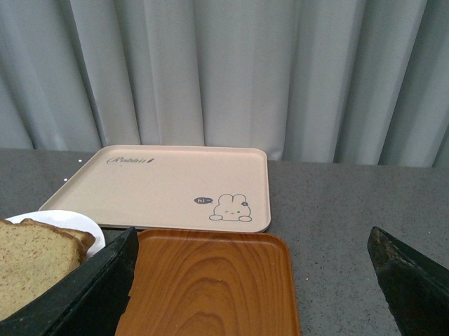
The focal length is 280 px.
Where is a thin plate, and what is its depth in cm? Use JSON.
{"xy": [141, 187], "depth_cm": 53.0}
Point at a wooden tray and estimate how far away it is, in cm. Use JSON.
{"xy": [223, 283], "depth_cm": 34.8}
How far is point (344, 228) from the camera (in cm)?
43.3
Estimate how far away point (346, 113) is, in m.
0.594
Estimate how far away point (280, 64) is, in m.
0.525
